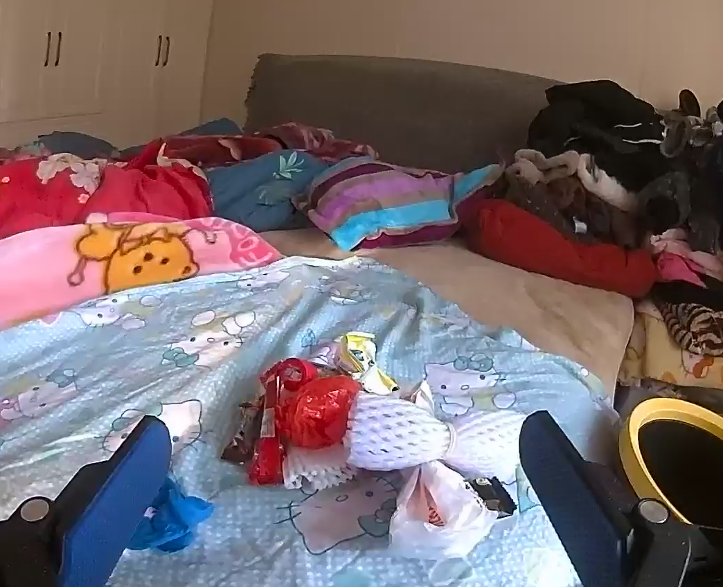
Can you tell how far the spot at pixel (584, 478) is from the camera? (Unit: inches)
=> 3.1 inches.
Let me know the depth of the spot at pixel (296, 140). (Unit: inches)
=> 58.0 inches.
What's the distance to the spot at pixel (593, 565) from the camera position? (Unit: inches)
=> 2.5 inches.
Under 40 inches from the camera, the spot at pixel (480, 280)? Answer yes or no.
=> Yes.
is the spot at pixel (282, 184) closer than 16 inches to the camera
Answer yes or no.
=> No.
